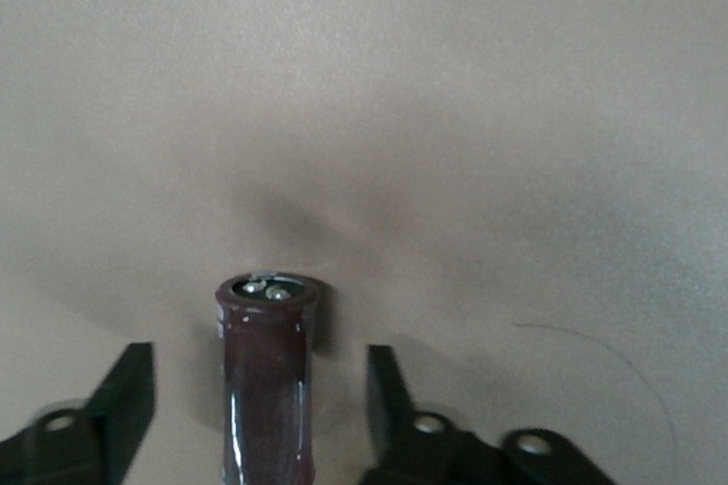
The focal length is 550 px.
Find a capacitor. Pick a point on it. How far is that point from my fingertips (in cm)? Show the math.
Where the fingertips would meet: pixel (258, 388), depth: about 16.4 cm
Capacitor: pixel (267, 430), depth: about 14.9 cm
Forward = object depth - fingertip depth = 14.9 - 16.4 = -1.5 cm
Right of the fingertips: about 0.4 cm
Down from the fingertips: about 0.6 cm
Straight-line distance = sqrt(forward^2 + right^2 + down^2) = sqrt((-1.5)^2 + 0.4^2 + 0.6^2) = 1.7 cm
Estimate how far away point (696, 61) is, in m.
0.143
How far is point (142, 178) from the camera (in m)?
0.173
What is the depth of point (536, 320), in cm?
16.0
